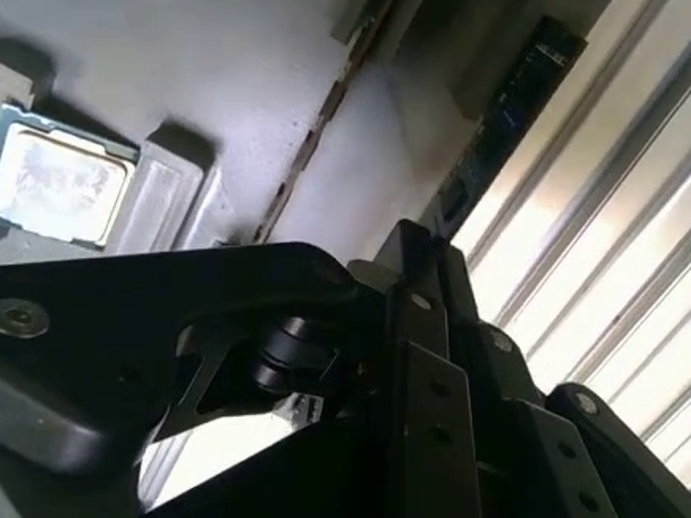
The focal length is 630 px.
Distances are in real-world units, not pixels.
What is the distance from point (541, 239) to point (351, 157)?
0.07 metres

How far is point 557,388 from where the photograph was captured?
111mm

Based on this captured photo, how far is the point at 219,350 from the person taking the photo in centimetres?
9.9

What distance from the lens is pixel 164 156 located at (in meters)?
0.18

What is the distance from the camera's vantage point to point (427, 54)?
167 mm

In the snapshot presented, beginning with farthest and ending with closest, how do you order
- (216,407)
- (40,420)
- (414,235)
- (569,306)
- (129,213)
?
(569,306)
(129,213)
(414,235)
(216,407)
(40,420)

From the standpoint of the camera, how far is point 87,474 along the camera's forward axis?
7.0 centimetres

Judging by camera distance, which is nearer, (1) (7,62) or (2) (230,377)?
(2) (230,377)

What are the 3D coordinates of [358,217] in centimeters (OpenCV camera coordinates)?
(0.4, -1.2, 18.9)

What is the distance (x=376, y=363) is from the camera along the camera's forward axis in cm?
9.8

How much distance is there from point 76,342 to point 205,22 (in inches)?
4.55

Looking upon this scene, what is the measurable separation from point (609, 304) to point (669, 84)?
0.07 metres

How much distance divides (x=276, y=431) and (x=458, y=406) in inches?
6.52

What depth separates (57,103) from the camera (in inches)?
7.10

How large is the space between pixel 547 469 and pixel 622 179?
132 mm

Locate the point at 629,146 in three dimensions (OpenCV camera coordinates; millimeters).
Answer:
(85, -34, 182)

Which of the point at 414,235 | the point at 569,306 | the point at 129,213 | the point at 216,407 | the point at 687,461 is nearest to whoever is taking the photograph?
the point at 216,407

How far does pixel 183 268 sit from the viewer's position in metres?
0.10

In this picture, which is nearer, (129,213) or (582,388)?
(582,388)

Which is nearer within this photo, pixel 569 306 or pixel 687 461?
pixel 569 306

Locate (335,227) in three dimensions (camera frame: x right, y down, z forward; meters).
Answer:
(-0.003, -0.009, 0.191)

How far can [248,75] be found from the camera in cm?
17.3
